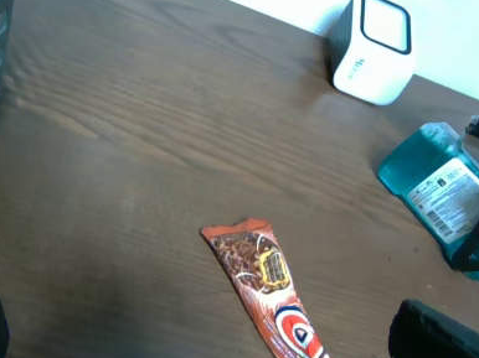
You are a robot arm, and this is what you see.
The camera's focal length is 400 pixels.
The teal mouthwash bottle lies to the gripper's right.
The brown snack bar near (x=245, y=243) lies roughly 17.7cm from the fingertips.
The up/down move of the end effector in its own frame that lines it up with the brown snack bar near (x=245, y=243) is 8.3cm down.
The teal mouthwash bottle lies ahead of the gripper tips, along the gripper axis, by 26.0cm.
